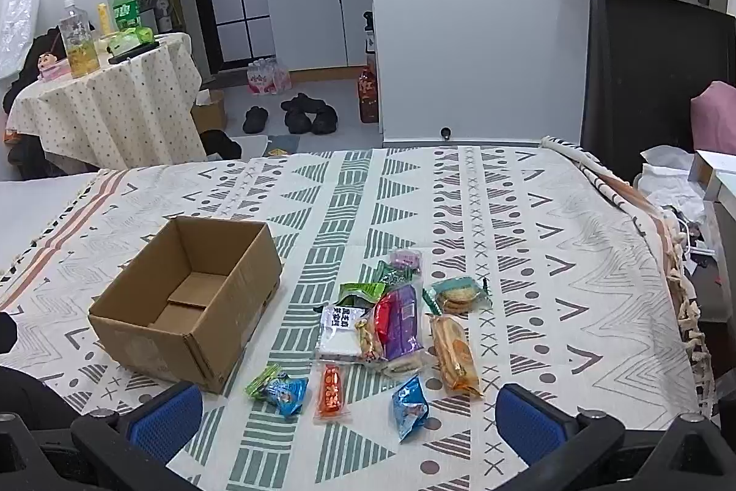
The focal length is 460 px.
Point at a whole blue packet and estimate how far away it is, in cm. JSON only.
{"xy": [410, 406], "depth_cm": 41.8}
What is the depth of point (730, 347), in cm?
49.8
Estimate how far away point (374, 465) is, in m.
0.41
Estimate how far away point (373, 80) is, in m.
2.10
